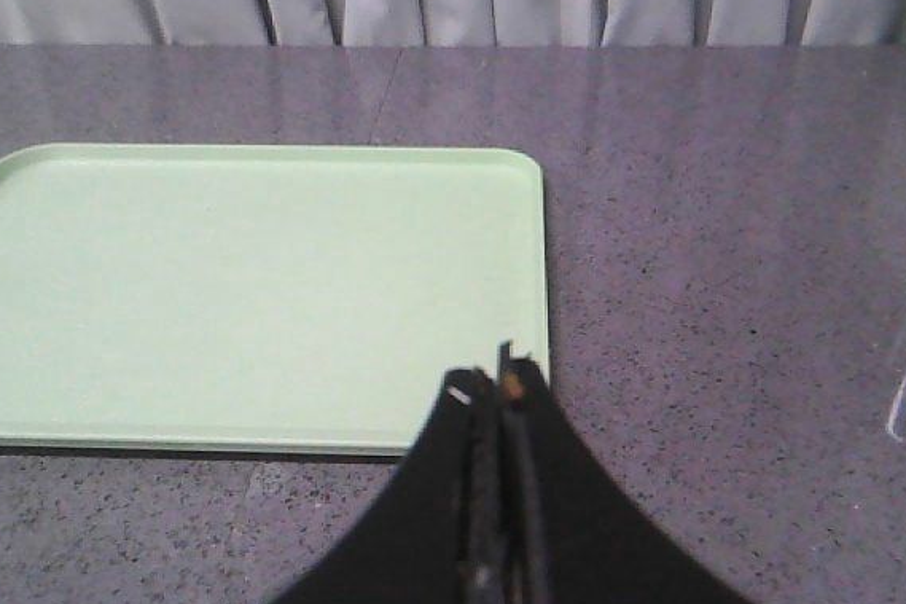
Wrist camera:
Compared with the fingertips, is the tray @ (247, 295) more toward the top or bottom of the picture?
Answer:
top
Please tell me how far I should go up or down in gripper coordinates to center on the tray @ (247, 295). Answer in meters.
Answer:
down 0.122 m
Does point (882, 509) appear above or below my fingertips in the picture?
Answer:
below
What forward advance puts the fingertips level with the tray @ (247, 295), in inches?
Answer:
11.2 in
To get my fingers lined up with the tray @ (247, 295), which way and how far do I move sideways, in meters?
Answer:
left 0.131 m
